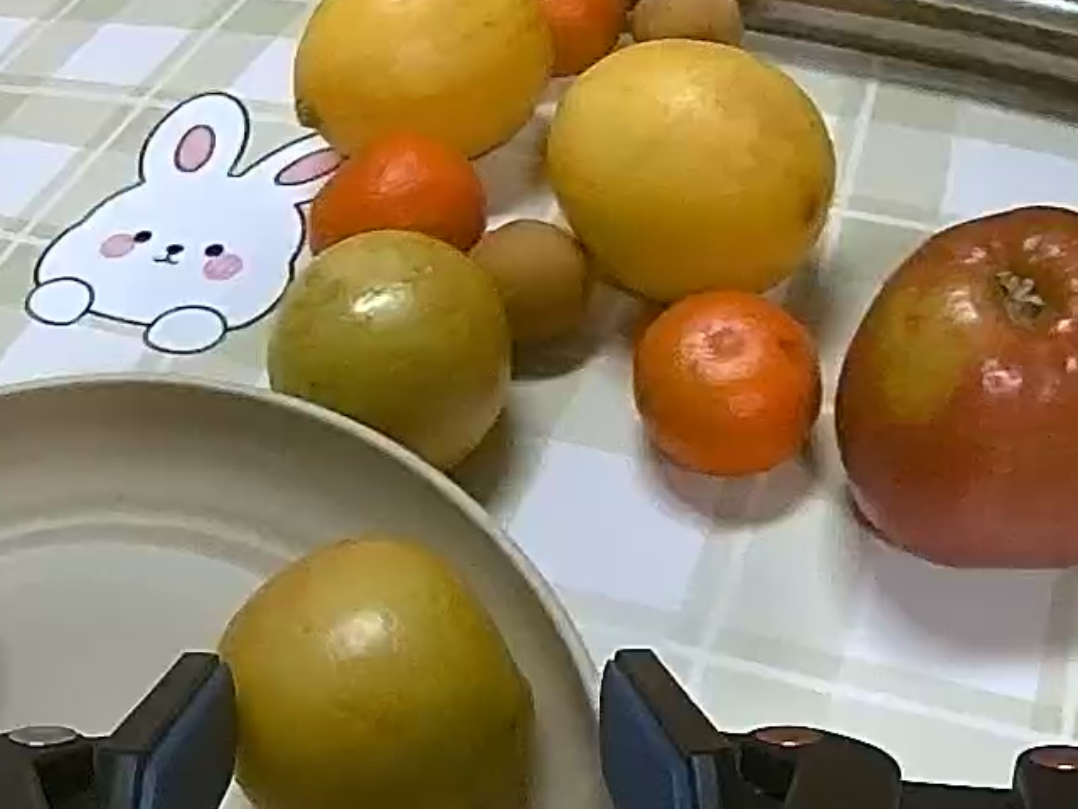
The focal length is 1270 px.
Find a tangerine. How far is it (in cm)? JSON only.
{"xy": [723, 366], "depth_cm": 22.8}
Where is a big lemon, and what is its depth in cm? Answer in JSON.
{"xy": [686, 152], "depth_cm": 24.0}
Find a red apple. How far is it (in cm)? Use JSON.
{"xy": [1023, 366], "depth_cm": 18.3}
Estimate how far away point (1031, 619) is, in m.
0.207
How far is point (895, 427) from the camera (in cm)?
19.6
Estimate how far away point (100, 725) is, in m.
0.216
